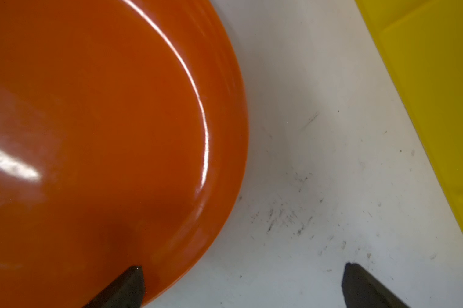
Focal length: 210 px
Query: Where should a robot be, right or left of the orange plate located at (101, 107), to pull it away from the side edge of the picture it's nearest?
a) right b) left
Result: a) right
Query: Would cropping away the left half of this picture keep the part of the orange plate located at (101, 107) in view?
a) no b) yes
Result: a) no
Query: If you kept only the pixel columns with index below width / 2, would the part of the yellow plastic bin located at (457, 33) still be visible?
a) no b) yes
Result: a) no
